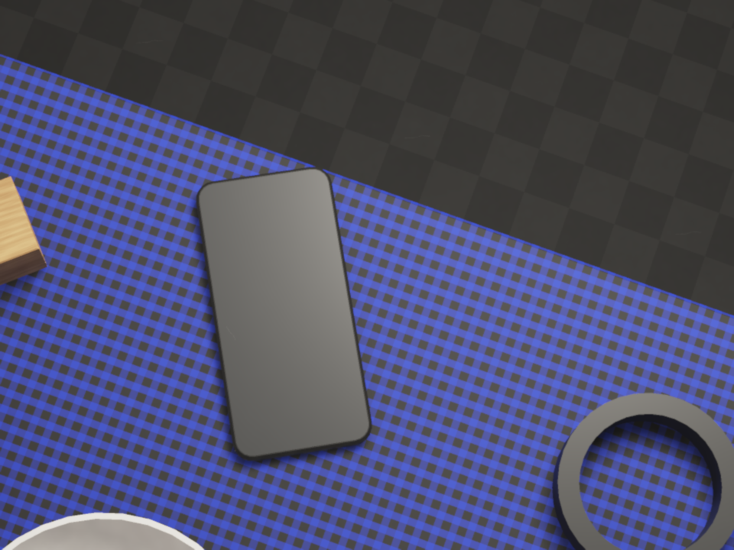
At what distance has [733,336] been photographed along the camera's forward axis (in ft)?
3.83

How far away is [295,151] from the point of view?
2134 mm

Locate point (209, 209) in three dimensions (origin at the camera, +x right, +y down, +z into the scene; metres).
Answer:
(-0.086, -0.036, 1.164)

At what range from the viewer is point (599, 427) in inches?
44.42

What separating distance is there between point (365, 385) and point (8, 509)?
7.93 inches

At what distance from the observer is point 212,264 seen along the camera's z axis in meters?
1.16

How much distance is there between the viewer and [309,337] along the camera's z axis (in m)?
1.15

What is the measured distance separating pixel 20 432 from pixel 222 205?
6.49 inches

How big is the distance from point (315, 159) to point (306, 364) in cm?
100.1

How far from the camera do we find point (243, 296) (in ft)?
3.78

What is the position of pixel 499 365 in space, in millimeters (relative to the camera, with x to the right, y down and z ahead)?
(72, 49, 1158)

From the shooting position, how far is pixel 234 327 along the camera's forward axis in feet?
3.77

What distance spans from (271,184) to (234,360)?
0.10 metres

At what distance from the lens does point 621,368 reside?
116.1cm

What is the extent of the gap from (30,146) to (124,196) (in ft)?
0.20

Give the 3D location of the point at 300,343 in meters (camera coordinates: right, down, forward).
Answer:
(-0.036, 0.037, 1.149)

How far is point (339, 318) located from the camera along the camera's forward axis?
3.781 ft
